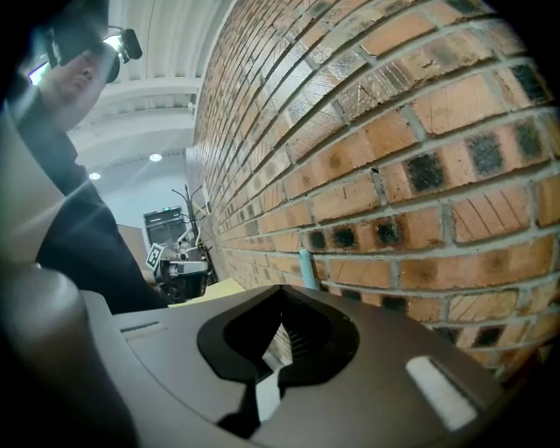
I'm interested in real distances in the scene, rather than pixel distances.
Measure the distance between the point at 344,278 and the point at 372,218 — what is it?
0.404 ft

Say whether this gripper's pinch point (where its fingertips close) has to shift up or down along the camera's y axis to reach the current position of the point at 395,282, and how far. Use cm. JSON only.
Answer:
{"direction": "down", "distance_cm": 3.4}

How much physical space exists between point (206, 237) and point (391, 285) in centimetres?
182.4

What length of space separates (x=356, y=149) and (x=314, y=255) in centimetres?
20.7

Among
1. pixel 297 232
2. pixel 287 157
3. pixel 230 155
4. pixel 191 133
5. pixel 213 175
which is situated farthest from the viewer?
pixel 191 133

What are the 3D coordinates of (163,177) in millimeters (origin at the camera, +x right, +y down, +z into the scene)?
(-5443, -2071, 4711)

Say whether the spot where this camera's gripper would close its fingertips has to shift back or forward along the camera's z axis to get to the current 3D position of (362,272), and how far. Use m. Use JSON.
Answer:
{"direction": "forward", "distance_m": 0.080}

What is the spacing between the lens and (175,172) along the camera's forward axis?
4987 millimetres

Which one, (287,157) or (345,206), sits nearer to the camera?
(345,206)

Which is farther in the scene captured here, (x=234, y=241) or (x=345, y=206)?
(x=234, y=241)

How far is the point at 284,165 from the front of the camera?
0.877 ft

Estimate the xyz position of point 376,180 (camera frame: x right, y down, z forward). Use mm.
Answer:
(122, -53, 144)

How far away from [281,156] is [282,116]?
8.5 cm

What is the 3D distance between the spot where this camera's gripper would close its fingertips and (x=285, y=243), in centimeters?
23.1

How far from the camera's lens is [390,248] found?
5.79 inches

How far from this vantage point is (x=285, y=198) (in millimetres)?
293

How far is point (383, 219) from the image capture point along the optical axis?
148mm

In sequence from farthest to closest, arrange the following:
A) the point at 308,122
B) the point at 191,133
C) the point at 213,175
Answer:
the point at 191,133 > the point at 213,175 > the point at 308,122

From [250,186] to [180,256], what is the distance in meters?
0.298

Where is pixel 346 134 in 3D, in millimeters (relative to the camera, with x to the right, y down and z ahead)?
(92, -124, 155)

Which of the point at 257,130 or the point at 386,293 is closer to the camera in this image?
the point at 386,293

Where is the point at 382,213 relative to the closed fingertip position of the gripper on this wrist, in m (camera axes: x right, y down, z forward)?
(0.140, -0.064, 0.041)

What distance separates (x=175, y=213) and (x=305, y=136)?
272.32 inches

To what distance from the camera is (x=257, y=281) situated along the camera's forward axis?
58.8cm

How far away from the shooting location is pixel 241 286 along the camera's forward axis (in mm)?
893

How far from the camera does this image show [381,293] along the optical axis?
0.164 metres

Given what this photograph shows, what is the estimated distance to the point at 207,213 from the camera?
4.253ft
